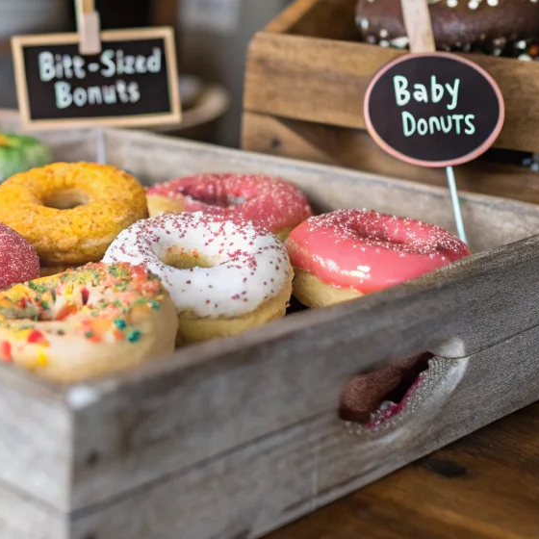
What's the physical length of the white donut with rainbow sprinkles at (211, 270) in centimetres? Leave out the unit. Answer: 7.0
